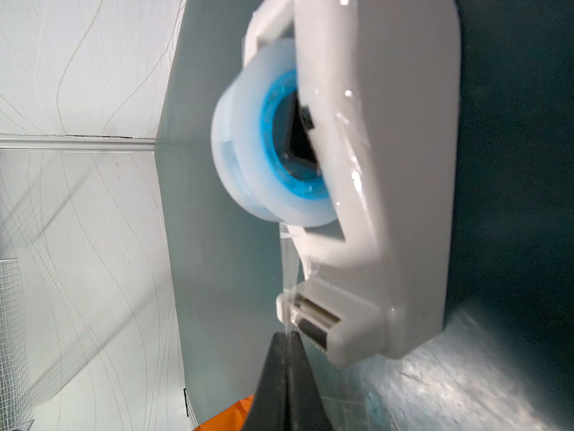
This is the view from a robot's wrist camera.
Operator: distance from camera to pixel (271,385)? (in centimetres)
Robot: 7.0 centimetres.
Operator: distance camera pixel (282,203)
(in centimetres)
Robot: 7.1 centimetres.
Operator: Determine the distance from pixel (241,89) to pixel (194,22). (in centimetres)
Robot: 31.8 centimetres.
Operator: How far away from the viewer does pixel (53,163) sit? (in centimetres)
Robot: 62.0 centimetres.
